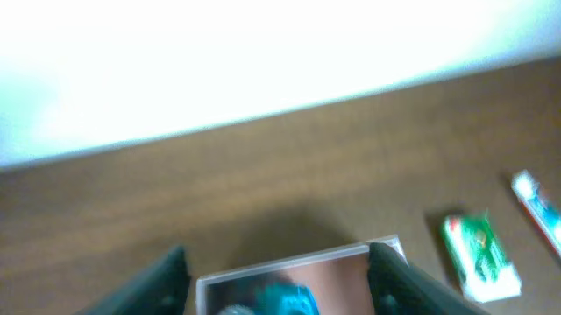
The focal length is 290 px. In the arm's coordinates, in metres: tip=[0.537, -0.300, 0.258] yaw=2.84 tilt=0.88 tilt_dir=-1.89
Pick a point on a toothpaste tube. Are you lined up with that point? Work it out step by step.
Toothpaste tube: at (542, 211)
Spot straight below the gripper: (275, 277)
Gap right in the image: about 0.339 m
Gap up in the image: about 0.080 m
Image right, in the arm's axes = (cos(yaw), sin(yaw)) = (cos(2.84), sin(2.84)) = (-0.955, 0.297)
Image up, in the arm's axes = (-sin(yaw), cos(yaw)) = (-0.297, -0.955)
Move = gap right * image right + gap up * image up = 0.339 * (-0.955, 0.297) + 0.080 * (-0.297, -0.955) = (-0.348, 0.024) m
Goal = tip + move = (0.537, -0.300) + (-0.348, 0.024) = (0.189, -0.276) m
Length of the move = sqrt((-0.348)^2 + 0.024^2) = 0.349 m
Lined up (within 0.02 m)? 0.349 >= 0.02, so no
